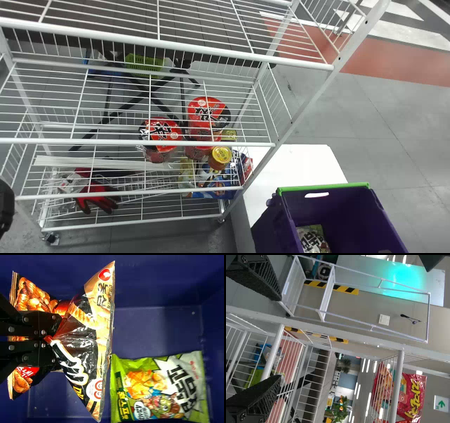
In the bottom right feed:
What depth would a depth sensor at the camera report for point (390, 264)? (Unit: metres) Tell me briefly.
Answer:
About 1.85m.
What depth would a depth sensor at the camera report for point (307, 292)? (Unit: metres) Tell me briefly.
Answer:
About 1.76m.
What depth would a depth sensor at the camera report for point (391, 283)? (Unit: metres) Tell me briefly.
Answer:
About 1.75m.
What depth would a depth sensor at the camera report for point (349, 284)? (Unit: metres) Tell me briefly.
Answer:
About 1.76m.
What depth would a depth sensor at the camera report for point (233, 309)? (Unit: metres) Tell me briefly.
Answer:
About 0.32m.
What depth would a depth sensor at the camera report for point (257, 314)? (Unit: metres) Tell me briefly.
Answer:
About 0.32m.
Tell me the distance between the camera and point (425, 355). (Unit: metres) Tell me briefly.
Answer:
That's 0.29m.
From point (233, 309), how far is point (390, 264)? (Unit: metres) Tell me briefly.
Answer:
My estimate is 2.02m.
